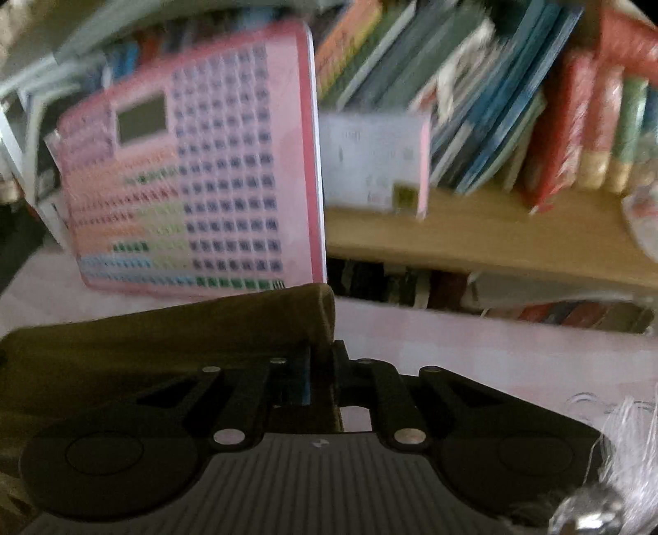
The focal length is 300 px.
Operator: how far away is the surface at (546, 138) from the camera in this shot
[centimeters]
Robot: Approximately 17 centimeters
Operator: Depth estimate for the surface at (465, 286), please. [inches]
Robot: Approximately 13 inches
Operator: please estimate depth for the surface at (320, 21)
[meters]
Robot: Approximately 0.17 meters
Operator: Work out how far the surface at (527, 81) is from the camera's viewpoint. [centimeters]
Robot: Approximately 15 centimeters
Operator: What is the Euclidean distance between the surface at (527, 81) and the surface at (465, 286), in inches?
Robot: Approximately 9 inches
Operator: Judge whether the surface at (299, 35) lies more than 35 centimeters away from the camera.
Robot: No
